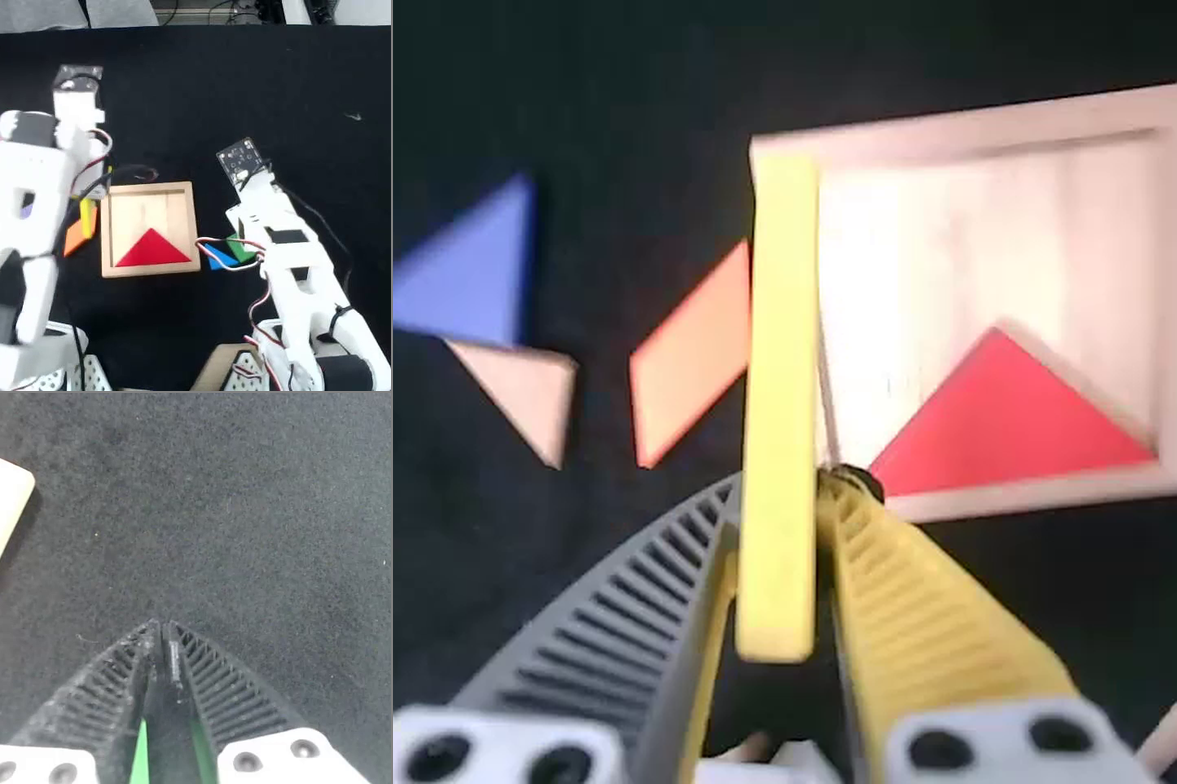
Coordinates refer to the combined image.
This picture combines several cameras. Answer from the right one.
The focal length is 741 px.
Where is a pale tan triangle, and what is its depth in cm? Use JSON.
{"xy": [522, 397], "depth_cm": 22.1}
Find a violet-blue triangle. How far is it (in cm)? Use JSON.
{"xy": [452, 278], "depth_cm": 20.9}
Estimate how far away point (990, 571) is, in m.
0.25
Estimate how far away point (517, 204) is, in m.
0.21
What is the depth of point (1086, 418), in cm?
23.1
